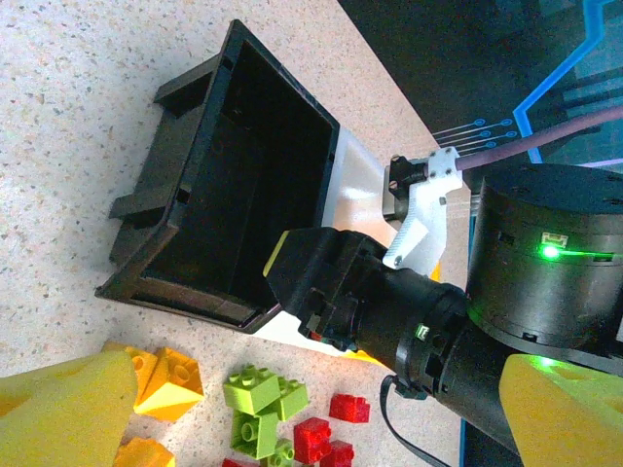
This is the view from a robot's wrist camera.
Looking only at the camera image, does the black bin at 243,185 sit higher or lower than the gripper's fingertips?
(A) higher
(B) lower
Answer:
A
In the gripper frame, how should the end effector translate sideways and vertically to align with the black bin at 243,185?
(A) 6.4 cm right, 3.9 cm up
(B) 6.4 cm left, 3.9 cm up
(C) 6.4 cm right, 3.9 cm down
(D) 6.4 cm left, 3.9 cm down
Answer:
D
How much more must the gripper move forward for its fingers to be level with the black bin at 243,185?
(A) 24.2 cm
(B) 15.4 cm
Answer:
A
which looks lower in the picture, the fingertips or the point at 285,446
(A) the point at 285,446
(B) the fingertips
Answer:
A
